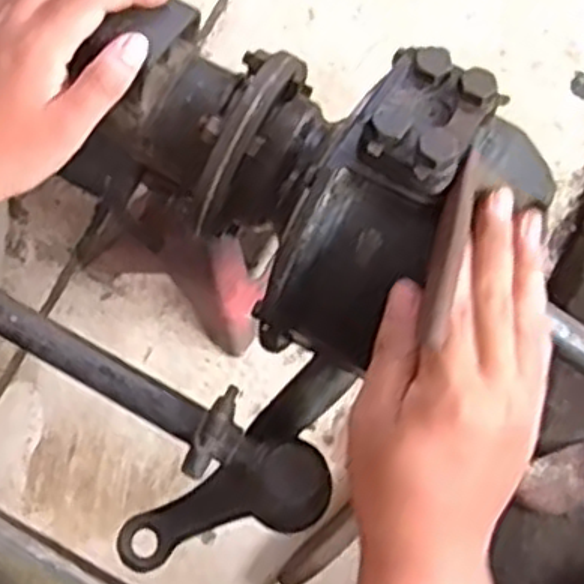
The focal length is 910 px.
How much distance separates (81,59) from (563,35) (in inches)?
21.99

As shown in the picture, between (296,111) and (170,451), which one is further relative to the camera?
(170,451)

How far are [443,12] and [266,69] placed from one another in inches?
17.13

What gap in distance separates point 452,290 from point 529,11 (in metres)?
0.55

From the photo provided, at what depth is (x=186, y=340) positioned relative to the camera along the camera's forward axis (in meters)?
0.82

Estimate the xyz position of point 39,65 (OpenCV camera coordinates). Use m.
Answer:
(-0.133, -0.119, 0.463)

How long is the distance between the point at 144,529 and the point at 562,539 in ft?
1.32

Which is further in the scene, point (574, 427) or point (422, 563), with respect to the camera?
point (574, 427)

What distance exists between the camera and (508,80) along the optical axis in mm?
865

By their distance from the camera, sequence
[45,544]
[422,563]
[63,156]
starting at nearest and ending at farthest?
[422,563], [63,156], [45,544]

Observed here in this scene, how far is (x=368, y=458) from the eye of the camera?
0.43m

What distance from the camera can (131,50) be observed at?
0.48 metres

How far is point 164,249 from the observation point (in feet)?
2.37

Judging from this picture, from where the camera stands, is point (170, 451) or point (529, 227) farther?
point (170, 451)

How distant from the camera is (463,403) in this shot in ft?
1.37

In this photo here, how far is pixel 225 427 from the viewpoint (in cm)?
48.2

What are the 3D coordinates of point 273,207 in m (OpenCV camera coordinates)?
(-0.011, -0.049, 0.523)

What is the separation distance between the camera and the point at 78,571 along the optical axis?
0.77 m

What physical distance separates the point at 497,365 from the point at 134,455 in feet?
1.49

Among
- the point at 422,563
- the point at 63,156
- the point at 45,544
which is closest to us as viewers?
the point at 422,563

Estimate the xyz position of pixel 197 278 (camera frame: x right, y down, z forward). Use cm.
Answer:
(-7.8, -1.2, 74.9)

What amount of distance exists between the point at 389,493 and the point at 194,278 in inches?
14.26

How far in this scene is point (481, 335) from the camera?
431mm
